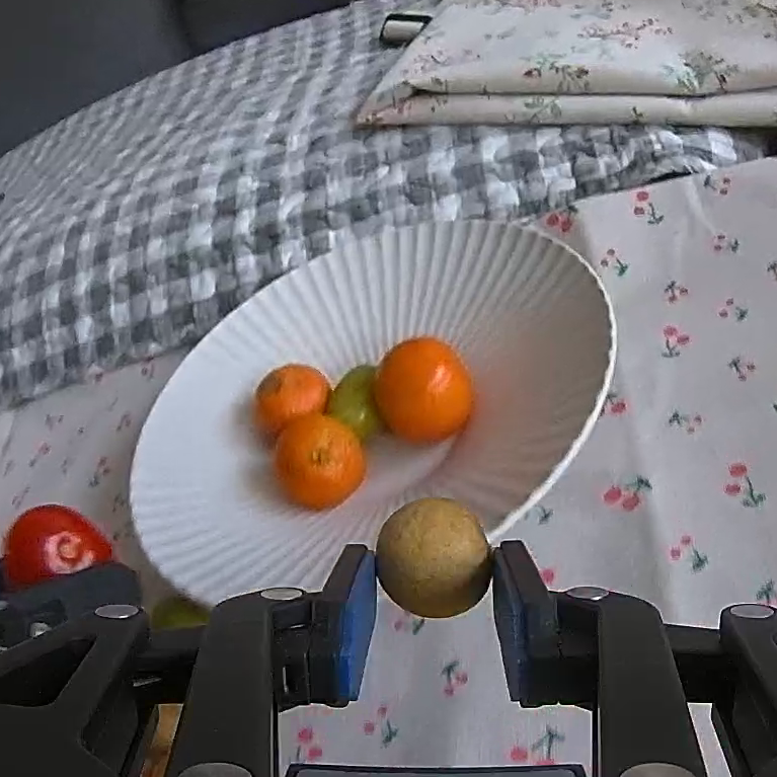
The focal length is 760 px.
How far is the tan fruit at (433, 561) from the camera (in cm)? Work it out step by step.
True size: about 2.2 cm
Opposite edges: (430, 498), (436, 618)
Size in pixels = sqrt((436 - 430)^2 + (618 - 498)^2) = 120 px
Distance = focal length * true size / size in pixels = 760 * 2.2 / 120 = 13.9 cm
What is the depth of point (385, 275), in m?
0.375
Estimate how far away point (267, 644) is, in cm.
8.3
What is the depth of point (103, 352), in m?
0.451
